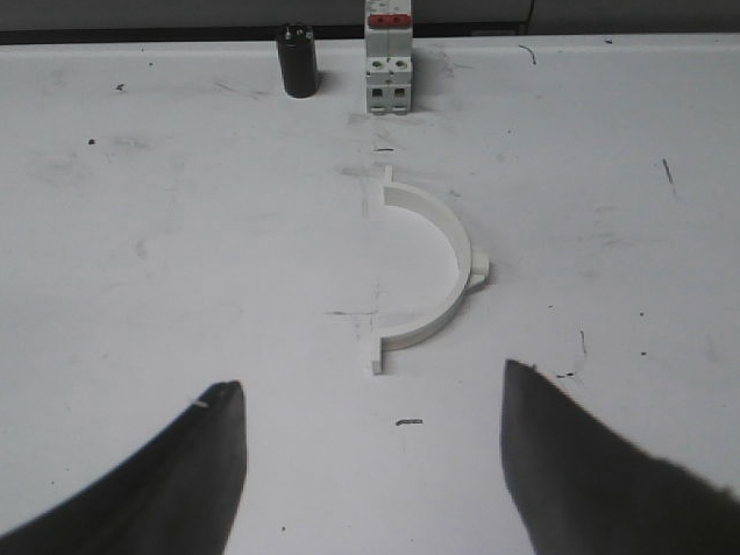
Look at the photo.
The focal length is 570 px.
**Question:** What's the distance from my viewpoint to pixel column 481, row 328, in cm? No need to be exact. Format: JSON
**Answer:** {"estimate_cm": 36}

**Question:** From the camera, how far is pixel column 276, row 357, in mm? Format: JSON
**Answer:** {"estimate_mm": 357}

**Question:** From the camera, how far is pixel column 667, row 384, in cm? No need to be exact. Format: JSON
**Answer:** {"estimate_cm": 34}

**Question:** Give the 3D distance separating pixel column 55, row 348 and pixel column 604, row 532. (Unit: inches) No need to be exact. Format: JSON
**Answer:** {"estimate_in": 14}

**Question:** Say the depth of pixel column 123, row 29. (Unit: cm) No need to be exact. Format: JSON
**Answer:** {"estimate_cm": 52}

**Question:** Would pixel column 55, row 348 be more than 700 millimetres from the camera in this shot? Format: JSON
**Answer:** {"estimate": false}

